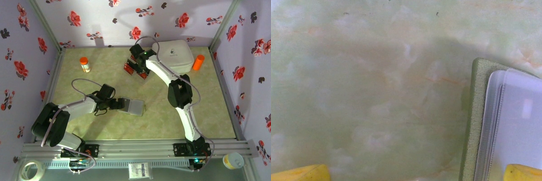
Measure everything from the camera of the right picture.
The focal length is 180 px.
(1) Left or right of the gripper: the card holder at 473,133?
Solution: Right.
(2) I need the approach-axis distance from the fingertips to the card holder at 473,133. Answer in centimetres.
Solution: 1.0 cm.
